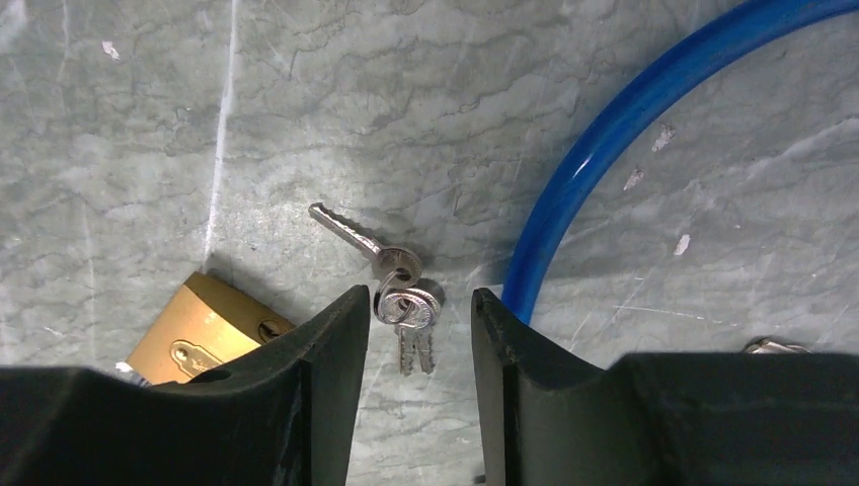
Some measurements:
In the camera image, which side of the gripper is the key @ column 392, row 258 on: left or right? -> Left
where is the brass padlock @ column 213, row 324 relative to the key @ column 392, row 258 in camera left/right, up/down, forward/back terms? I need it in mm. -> Left 63 mm, down 23 mm and back 2 mm
